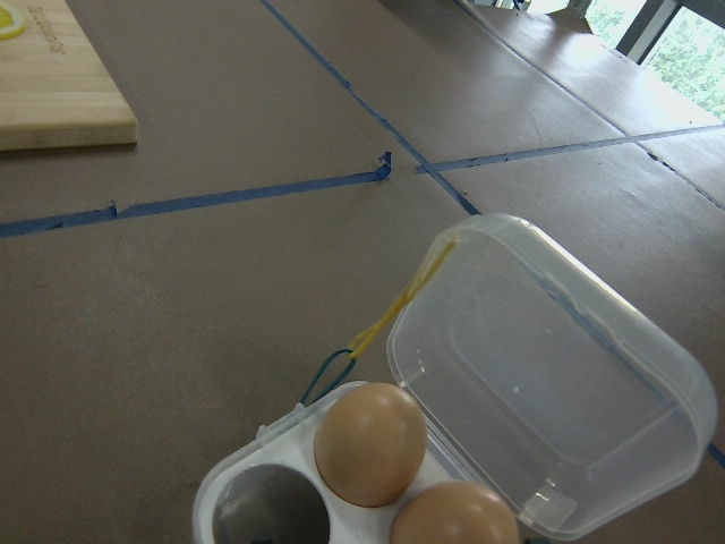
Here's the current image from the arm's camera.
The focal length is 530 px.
From this vantage point, how far off is the lid located at (544, 373)? A rough figure will do. Tell me briefly.
Answer:
Maybe 9in.
Would you say pixel (180, 427) is behind pixel (434, 68), depth-wise, from the camera's view? True or false?
Answer:
False.
What's the straight distance from pixel (380, 164) over to the lid located at (544, 373)? A rough figure will do. Tell me briefly.
Answer:
~11in
From the camera, how far is pixel (380, 164)? A rough figure will do. Tell me briefly.
Answer:
17in or so.
distance pixel (301, 266) and pixel (434, 68)
A rough figure will do. Tell me briefly.
Answer:
They're about 17in apart.
please estimate depth for pixel (222, 212)
A rough figure will do. Tell me briefly.
Answer:
The camera is 13in from pixel (222, 212).
